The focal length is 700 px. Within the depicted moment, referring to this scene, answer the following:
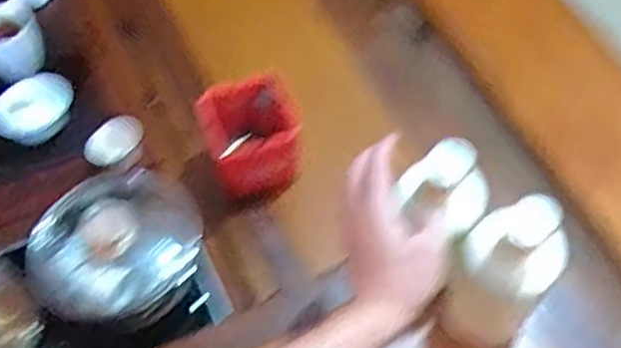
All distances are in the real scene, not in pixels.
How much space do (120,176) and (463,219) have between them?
38.5 centimetres

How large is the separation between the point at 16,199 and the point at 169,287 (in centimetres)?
24.1

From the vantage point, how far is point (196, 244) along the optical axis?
0.747m

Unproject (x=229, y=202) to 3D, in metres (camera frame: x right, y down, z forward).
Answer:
(-0.094, 0.033, 0.797)

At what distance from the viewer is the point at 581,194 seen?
4.110 feet

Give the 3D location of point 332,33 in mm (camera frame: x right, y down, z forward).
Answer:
(37, -237, 1186)

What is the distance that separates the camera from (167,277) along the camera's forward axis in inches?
29.53

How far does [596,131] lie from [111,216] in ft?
3.042

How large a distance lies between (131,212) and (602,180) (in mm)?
852

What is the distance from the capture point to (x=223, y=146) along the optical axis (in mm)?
805

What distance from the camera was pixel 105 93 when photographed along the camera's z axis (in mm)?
926

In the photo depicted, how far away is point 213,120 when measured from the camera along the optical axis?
77.1cm

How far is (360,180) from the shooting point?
57.0 centimetres

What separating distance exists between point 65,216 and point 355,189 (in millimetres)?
347

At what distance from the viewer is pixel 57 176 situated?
898 mm

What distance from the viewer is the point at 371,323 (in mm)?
506

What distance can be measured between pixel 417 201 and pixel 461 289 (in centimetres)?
14.9

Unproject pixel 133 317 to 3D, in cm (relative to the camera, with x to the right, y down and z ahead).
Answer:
(-19.0, 15.4, 73.7)
